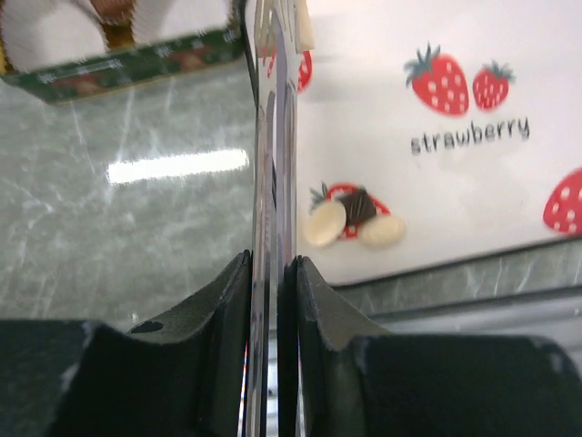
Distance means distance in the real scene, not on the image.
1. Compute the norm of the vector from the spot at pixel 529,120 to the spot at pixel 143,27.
32.7 cm.
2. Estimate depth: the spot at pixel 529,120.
30.7 cm.
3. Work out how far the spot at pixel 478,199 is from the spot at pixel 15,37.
38.7 cm.
